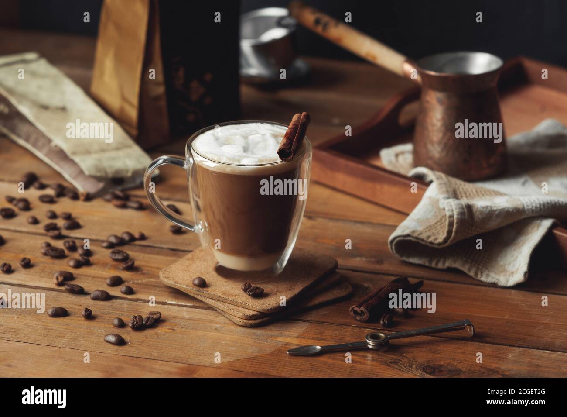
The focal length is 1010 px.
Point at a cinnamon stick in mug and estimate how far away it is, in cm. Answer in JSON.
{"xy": [294, 136], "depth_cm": 66.2}
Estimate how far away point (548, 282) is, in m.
0.72
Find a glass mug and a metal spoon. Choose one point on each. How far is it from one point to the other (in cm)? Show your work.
Glass mug: at (241, 205), depth: about 66.8 cm
Metal spoon: at (383, 339), depth: about 65.0 cm
Difference across the image: about 12.5 cm
Depth difference = 66.8 - 65.0 = 1.8 cm
Straight-line distance = sqrt(difference across the image^2 + depth difference^2) = sqrt(12.5^2 + 1.8^2) = 12.6 cm
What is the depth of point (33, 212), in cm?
82.3
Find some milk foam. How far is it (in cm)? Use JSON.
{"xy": [241, 144], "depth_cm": 67.3}
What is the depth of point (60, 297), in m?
0.70
